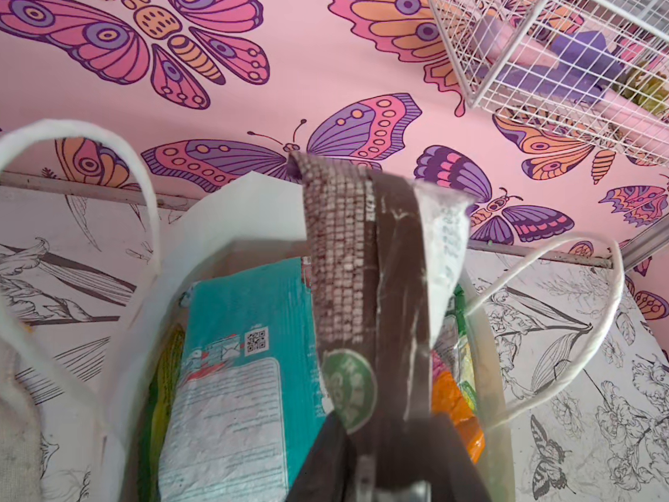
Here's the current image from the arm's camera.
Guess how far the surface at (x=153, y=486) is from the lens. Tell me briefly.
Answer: It's 20.1 centimetres away.
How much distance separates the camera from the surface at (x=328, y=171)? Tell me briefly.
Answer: It's about 8.9 centimetres away.
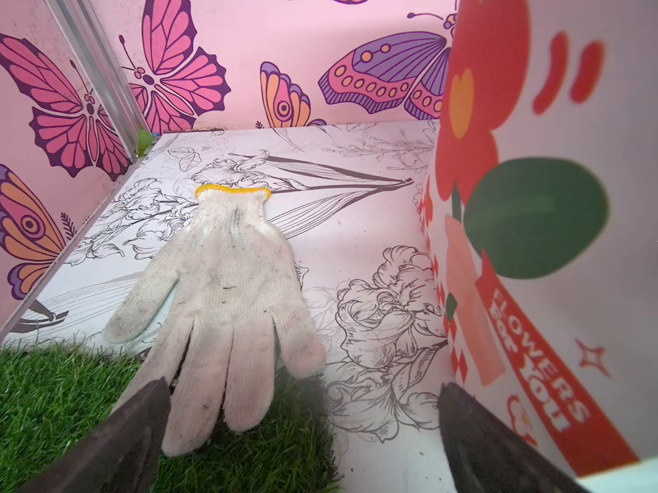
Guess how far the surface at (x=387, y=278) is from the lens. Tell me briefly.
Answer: It's 22.5 centimetres away.
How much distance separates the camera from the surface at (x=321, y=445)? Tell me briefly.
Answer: It's about 14.8 centimetres away.
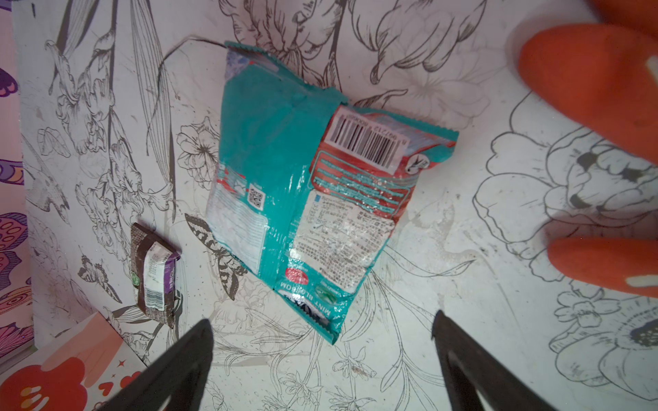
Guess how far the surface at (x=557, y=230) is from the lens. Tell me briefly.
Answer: It's 11.8 centimetres away.
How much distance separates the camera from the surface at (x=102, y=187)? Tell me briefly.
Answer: It's about 25.9 centimetres away.
